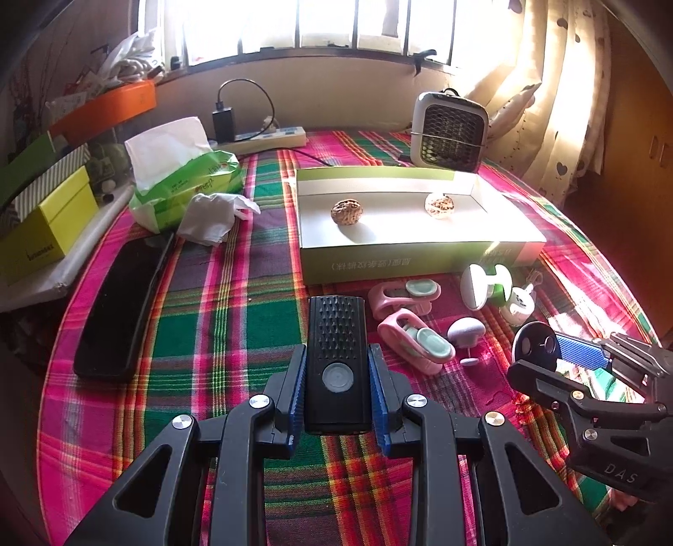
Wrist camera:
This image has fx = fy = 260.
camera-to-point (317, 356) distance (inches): 4.2
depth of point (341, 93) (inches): 19.9
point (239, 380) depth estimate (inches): 5.6
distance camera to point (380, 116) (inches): 22.2
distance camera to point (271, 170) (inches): 13.6
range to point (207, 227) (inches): 8.9
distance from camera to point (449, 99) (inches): 10.7
